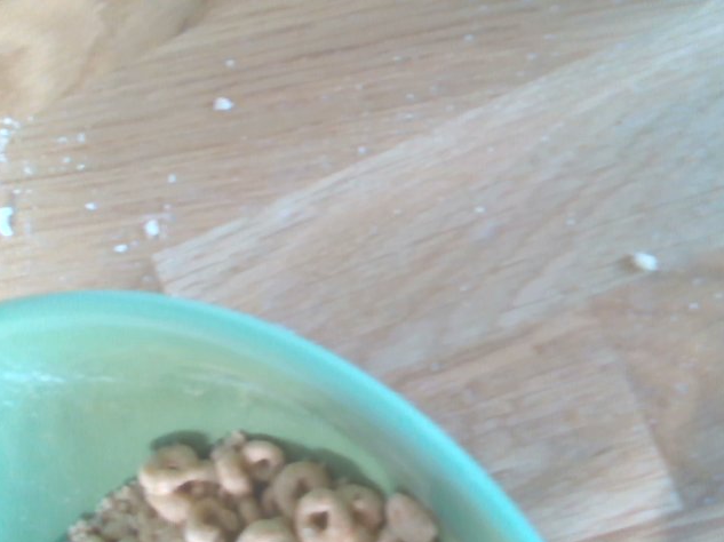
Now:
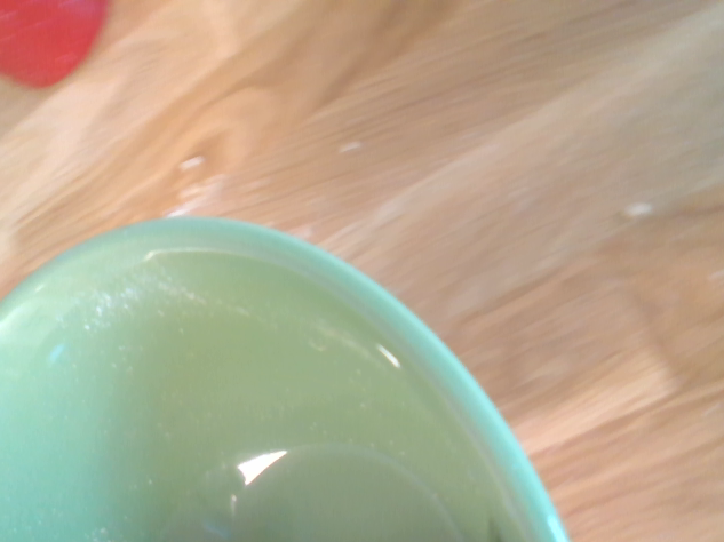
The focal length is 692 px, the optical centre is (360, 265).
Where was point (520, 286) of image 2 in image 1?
[477, 347]
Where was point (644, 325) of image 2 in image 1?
[643, 418]
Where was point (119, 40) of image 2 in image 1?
out of view
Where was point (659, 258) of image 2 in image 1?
[670, 330]
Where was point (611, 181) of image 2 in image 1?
[612, 212]
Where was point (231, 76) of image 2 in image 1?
out of view
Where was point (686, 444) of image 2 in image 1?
out of view
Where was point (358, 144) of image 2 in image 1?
[240, 102]
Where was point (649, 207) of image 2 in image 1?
[662, 256]
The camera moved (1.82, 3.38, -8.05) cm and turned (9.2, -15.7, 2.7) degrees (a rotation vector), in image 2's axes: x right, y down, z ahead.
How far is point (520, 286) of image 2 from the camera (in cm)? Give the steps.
Same point in image 1: (477, 347)
Lens distortion: small
With the camera's turn undone = (477, 347) rotated by (-9.2, 15.7, -2.7) degrees = (703, 466)
Shift in x = 703 - 520 = 183 px
Pixels from centre = 703 - 360 = 343 px
Depth = (focal length × move right - pixels from centre × move ahead) / shift = (692 × 1.82 - 343 × (-8.05)) / 183 = (1259.44 - (-2761.15)) / 183 = 4020.59 / 183 = 22.0 cm
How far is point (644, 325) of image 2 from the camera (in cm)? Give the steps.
Same point in image 1: (643, 418)
Lens distortion: small
With the camera's turn undone = (643, 418) rotated by (-9.2, 15.7, -2.7) degrees = (937, 559)
Shift in x = 937 - 644 = 293 px
Pixels from centre = 937 - 360 = 577 px
Depth = (focal length × move right - pixels from centre × move ahead) / shift = (692 × 1.82 - 577 × (-8.05)) / 293 = (1259.44 - (-4644.85)) / 293 = 5904.29 / 293 = 20.2 cm
